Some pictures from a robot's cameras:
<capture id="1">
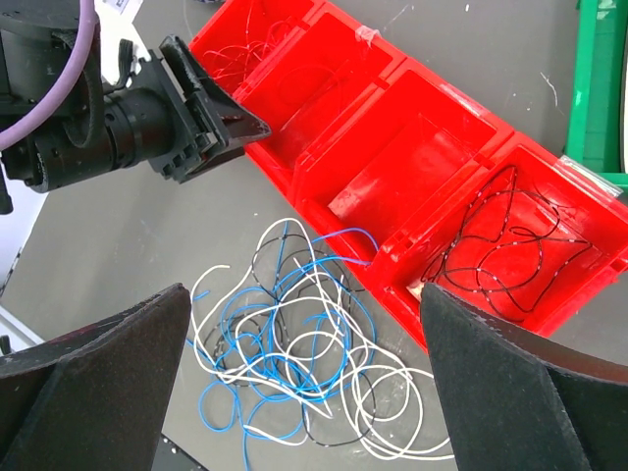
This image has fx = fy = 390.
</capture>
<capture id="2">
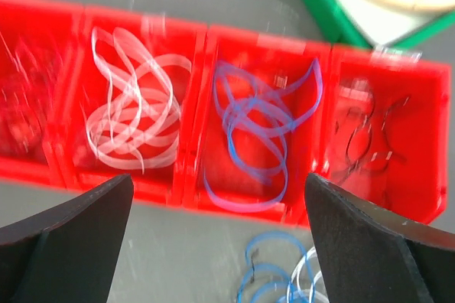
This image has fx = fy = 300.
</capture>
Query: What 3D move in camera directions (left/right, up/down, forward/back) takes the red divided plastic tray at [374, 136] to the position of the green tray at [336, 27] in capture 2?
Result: Left: 0.054 metres, up: 0.120 metres, back: 0.024 metres
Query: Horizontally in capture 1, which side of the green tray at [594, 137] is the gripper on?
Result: Left
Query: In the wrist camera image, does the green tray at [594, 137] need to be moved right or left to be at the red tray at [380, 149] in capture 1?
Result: Left
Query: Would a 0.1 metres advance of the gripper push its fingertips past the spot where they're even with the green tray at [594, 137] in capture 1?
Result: No
